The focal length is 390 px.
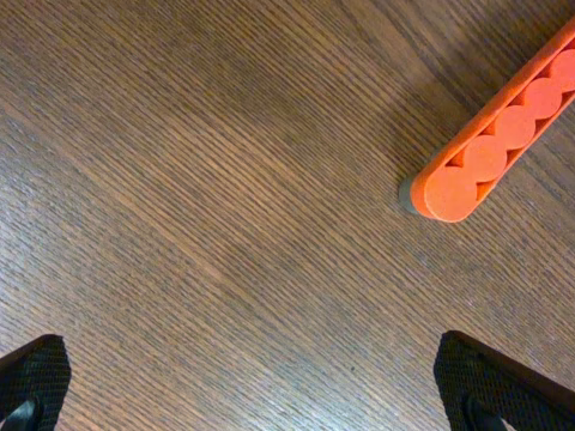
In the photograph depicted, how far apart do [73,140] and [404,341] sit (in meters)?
0.145

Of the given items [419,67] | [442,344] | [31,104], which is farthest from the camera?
[419,67]

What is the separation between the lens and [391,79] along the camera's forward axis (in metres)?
0.147

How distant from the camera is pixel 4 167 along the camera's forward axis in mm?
127

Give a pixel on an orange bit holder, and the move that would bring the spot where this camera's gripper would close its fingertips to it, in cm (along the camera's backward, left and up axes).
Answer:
(519,114), offset (-3.8, -8.4, 6.7)

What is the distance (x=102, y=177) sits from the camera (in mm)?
133

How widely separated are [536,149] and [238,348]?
0.455 ft

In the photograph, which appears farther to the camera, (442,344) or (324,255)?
(324,255)

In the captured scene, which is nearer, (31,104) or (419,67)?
(31,104)

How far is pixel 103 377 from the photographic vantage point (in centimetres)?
13.8

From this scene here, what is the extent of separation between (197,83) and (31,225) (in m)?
0.078

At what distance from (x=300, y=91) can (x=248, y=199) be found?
43 millimetres

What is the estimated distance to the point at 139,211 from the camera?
13.6cm

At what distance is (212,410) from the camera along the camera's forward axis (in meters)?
0.146

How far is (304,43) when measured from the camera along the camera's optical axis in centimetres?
14.1

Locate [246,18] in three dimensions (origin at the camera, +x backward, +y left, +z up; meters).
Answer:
(-0.137, 0.015, 0.070)

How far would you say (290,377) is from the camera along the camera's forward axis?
150mm

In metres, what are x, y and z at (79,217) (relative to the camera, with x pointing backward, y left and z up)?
(-0.133, 0.074, -0.001)
